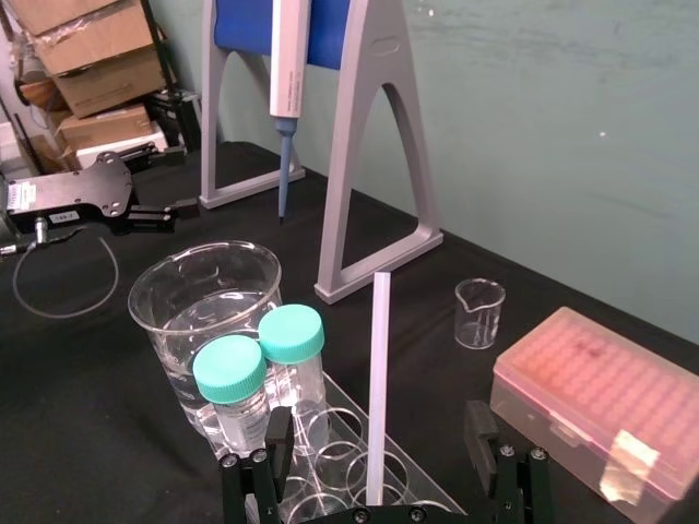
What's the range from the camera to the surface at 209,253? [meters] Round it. 0.31 meters
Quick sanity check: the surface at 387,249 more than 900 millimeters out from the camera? no
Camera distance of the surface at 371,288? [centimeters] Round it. 44 centimeters
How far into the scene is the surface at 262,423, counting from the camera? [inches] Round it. 9 inches
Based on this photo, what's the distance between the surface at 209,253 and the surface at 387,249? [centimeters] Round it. 22 centimeters
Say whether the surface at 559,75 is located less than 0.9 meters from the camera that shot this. yes
